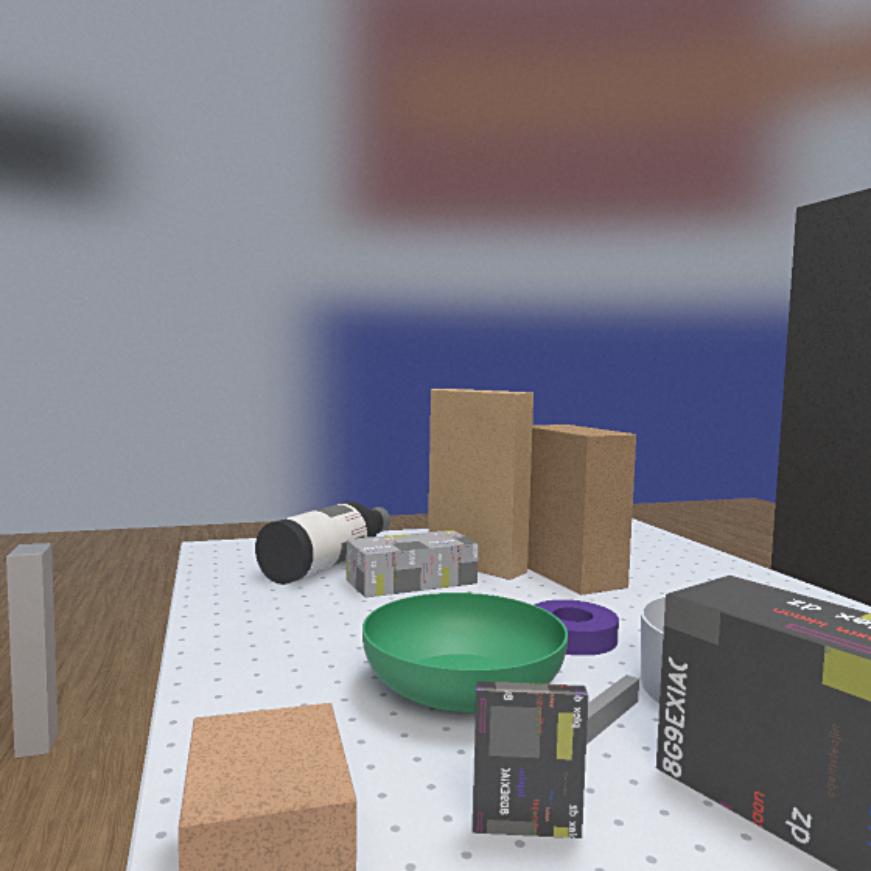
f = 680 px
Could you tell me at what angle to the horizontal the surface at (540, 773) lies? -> approx. 90 deg
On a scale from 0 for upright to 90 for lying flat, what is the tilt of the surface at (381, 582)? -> approx. 0 deg
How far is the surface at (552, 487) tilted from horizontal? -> approx. 90 deg
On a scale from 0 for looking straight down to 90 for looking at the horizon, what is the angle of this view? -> approx. 84 deg
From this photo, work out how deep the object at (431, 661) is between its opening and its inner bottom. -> approx. 38 mm
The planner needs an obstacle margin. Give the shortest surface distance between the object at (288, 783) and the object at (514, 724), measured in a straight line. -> approx. 61 mm
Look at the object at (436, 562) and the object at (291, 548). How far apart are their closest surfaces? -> approx. 18 mm
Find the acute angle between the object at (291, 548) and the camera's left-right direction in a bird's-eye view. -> approx. 61 deg
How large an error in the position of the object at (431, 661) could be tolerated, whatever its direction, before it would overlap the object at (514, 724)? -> approx. 72 mm
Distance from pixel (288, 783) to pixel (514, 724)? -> approx. 103 mm
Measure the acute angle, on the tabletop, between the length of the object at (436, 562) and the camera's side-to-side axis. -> approx. 24 deg
